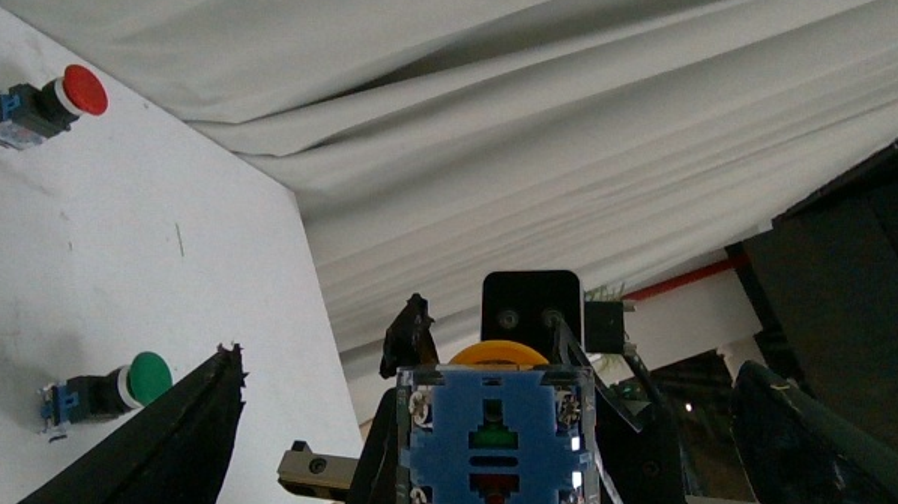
the red-capped button vs the round cap located at x=150, y=378 gripper proximity ... the round cap
